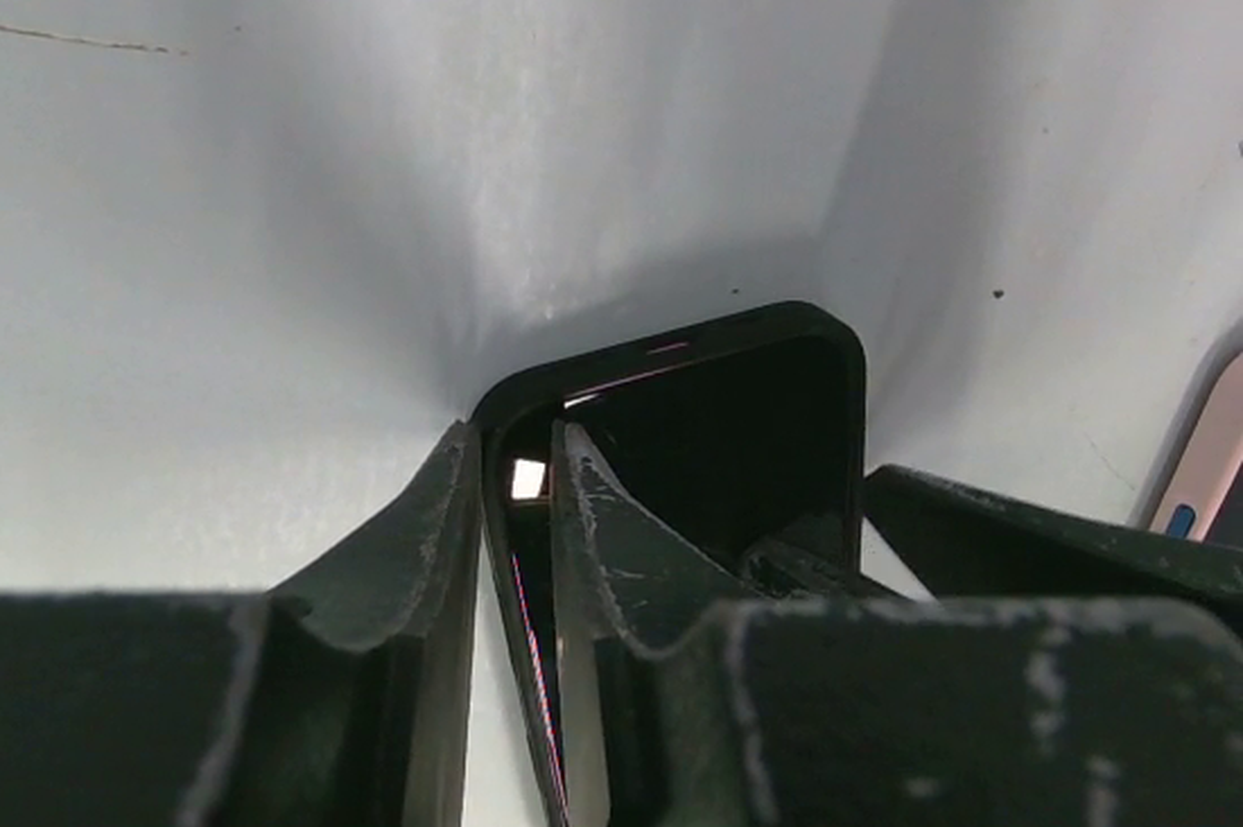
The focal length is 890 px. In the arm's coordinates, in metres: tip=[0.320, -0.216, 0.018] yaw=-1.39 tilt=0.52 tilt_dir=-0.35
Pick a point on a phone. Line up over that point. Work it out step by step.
Phone: pixel (1201, 507)
Going straight down, the gripper lands at: (510, 436)
Gap right in the image: about 0.172 m
Gap up in the image: about -0.049 m
Image right, in the arm's axes = (cos(yaw), sin(yaw)) = (cos(-1.39), sin(-1.39)) = (0.180, -0.984)
Image up, in the arm's axes = (-sin(yaw), cos(yaw)) = (0.984, 0.180)
Move = gap right * image right + gap up * image up = 0.172 * (0.180, -0.984) + (-0.049) * (0.984, 0.180) = (-0.017, -0.178) m
Target = tip + move = (0.320, -0.216) + (-0.017, -0.178) = (0.303, -0.394) m
Length of the move = sqrt((-0.017)^2 + (-0.178)^2) = 0.179 m
Lined up already (within 0.02 m)? 0.179 >= 0.02, so no
